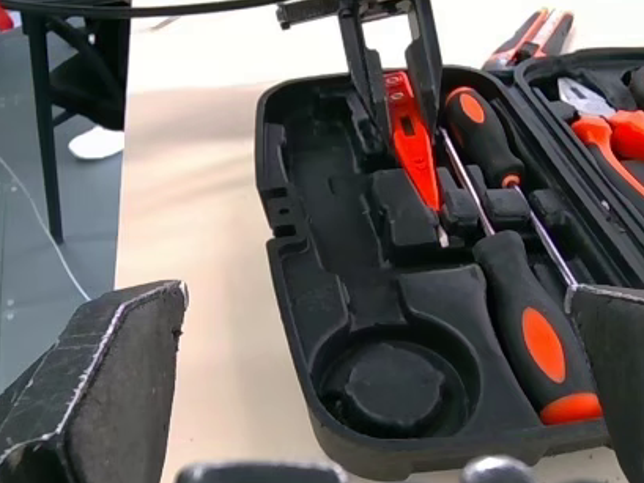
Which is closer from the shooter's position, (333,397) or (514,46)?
(333,397)

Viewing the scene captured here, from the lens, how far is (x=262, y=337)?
0.868ft

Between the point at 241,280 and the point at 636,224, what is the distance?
17.2 centimetres

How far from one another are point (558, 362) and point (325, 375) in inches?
3.14

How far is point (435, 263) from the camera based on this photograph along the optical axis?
10.39 inches

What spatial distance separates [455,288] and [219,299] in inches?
4.22

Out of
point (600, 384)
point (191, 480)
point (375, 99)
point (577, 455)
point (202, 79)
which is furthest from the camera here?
point (202, 79)

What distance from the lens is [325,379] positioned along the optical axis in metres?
0.21

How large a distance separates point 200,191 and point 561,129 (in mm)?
187

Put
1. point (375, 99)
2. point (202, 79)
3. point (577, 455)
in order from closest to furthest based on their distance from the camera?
point (577, 455), point (375, 99), point (202, 79)

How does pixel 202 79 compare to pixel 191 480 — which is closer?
pixel 191 480

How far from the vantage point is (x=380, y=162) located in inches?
12.54

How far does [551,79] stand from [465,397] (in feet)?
0.75

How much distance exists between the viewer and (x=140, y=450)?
0.07 m

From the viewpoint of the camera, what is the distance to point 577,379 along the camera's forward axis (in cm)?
20.2

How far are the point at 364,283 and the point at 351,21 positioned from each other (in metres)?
0.13

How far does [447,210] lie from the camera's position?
10.65 inches

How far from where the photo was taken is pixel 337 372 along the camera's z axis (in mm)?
216

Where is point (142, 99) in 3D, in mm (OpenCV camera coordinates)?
(-116, -92, 415)

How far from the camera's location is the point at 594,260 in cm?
25.0

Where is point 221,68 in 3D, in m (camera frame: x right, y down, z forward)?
(-0.070, -0.121, 0.446)

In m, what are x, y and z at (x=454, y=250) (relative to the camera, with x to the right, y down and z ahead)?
(0.056, 0.004, 0.263)

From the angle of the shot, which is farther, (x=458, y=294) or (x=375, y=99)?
(x=375, y=99)
